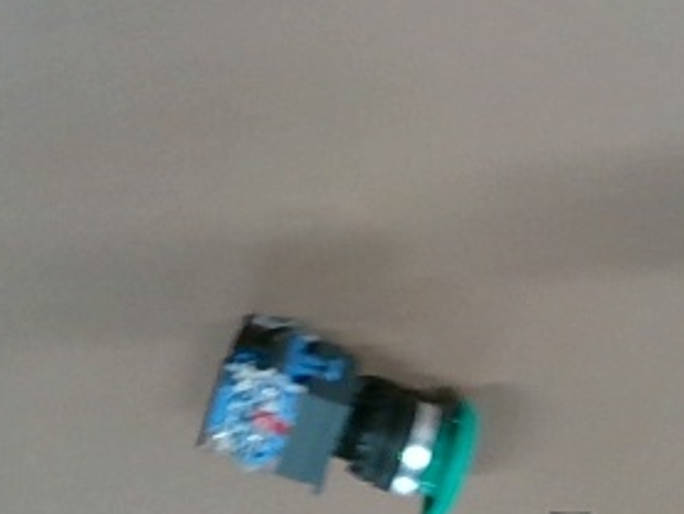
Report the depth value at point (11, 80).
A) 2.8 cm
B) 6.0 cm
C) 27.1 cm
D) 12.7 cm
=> C) 27.1 cm
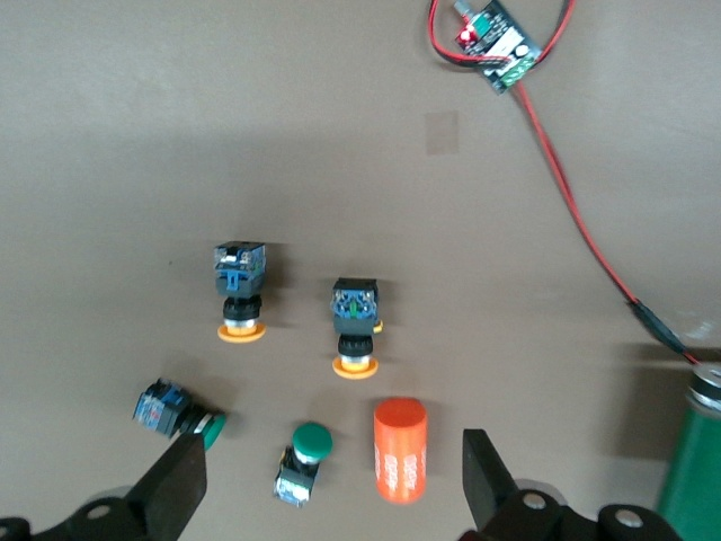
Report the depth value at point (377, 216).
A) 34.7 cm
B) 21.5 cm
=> A) 34.7 cm
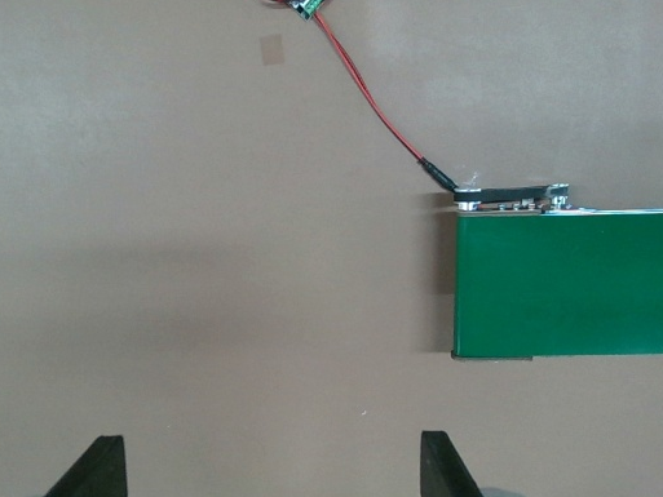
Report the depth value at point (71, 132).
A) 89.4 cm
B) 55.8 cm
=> B) 55.8 cm
